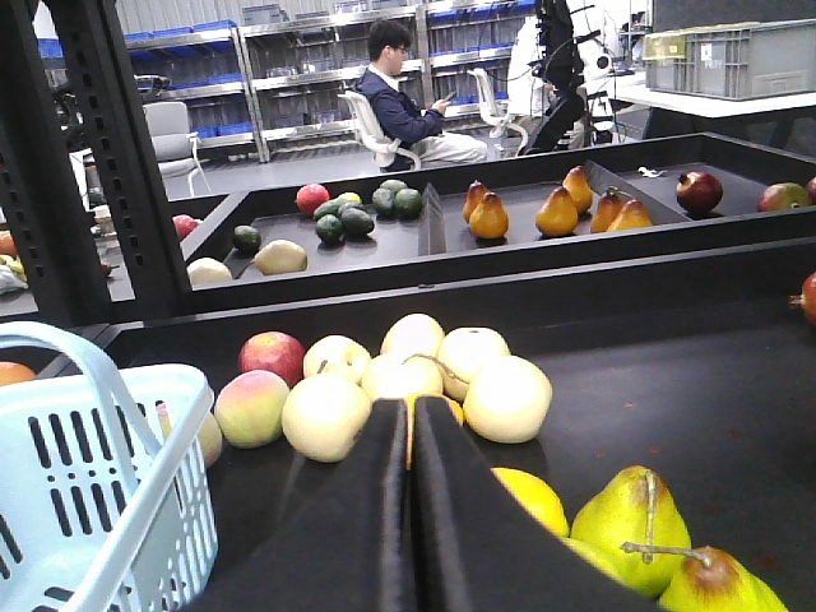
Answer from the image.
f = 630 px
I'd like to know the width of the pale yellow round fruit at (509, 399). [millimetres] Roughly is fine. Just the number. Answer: 73
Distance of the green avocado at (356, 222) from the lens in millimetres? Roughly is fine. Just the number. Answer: 1291
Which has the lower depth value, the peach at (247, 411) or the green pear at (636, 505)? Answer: green pear
